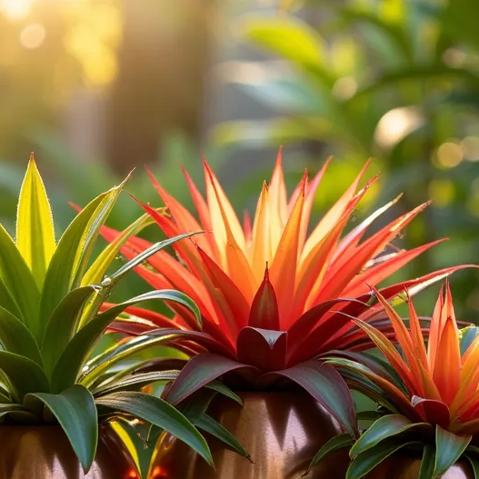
What is the length of the red bromeliad near (271,286) at its widest or tallest, whichever is longer? about 0.26 m
How far is the red bromeliad near (271,286) from me, looking through this camera? about 1.21 m
